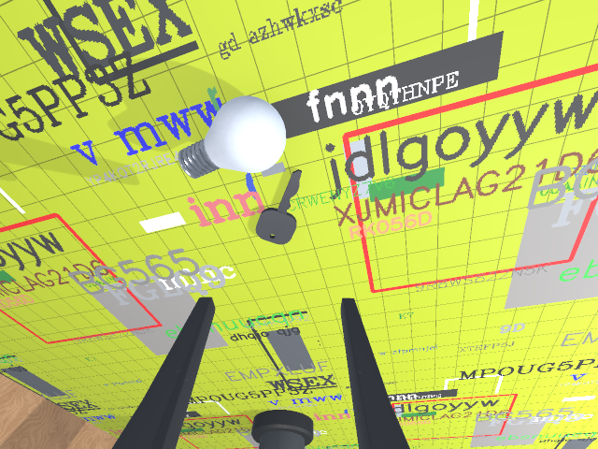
Question: Does the key @ (279, 216) sit beyond the 3.7 inches mark from the camera? True or false?
Answer: True.

Question: What distance separates the spot at (181, 29) from the camera?
Answer: Roughly 4.7 inches.

Question: Given the spot at (212, 244) and the spot at (343, 111), return the one farther from the camera.
Answer: The spot at (212, 244).

